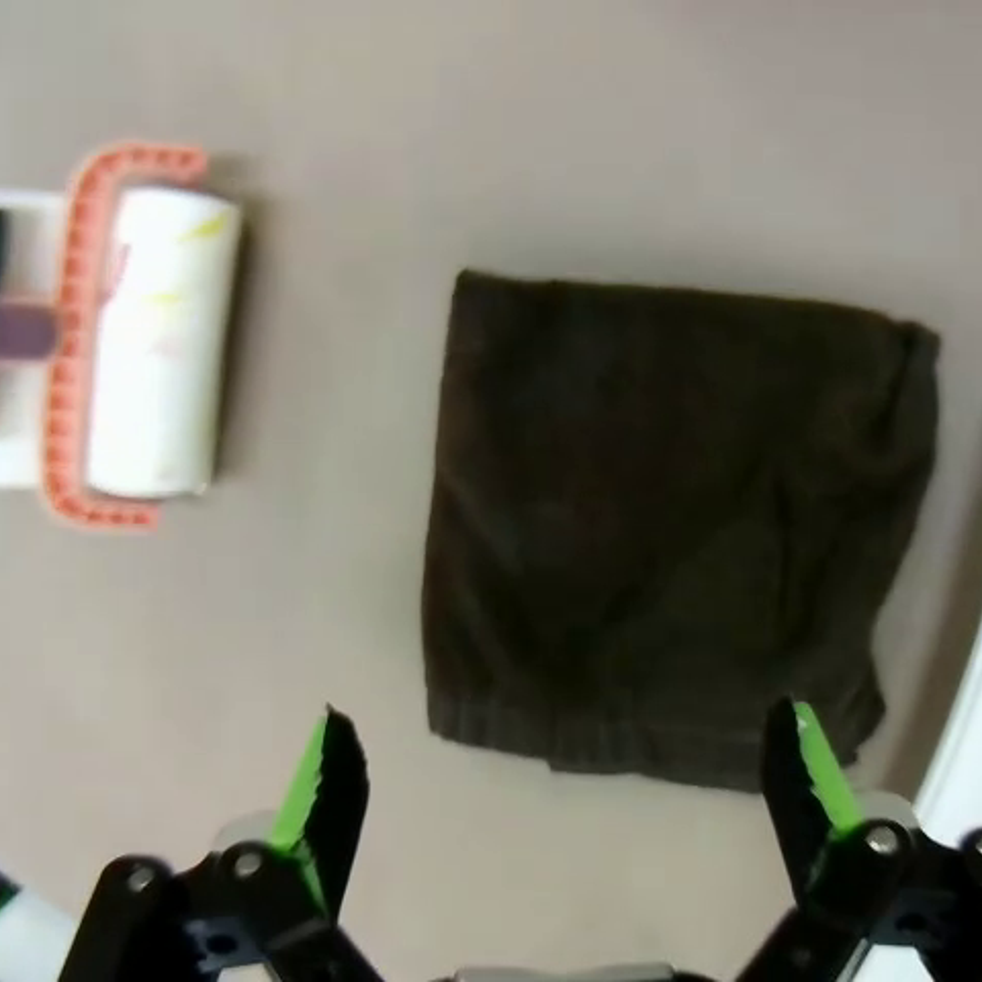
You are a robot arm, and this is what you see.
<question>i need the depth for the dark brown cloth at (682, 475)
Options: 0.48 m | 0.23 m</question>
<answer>0.23 m</answer>
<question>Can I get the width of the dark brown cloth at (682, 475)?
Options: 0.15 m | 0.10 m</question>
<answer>0.15 m</answer>
